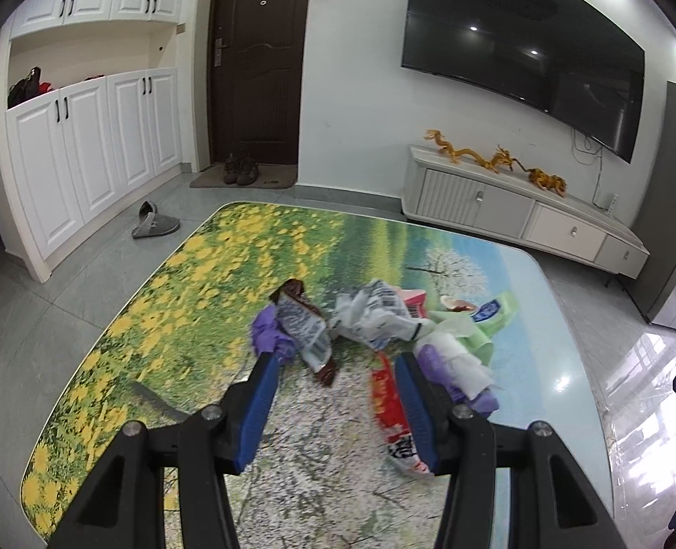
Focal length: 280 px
the spot at (346, 407) vs the spot at (208, 203) closest - The spot at (346, 407).
camera depth of the table at (166, 323) - 26.2 cm.
lens-to-red wrapper at (389, 406) distance - 18.7 cm.
depth at the spot at (501, 156) - 114.9 cm.
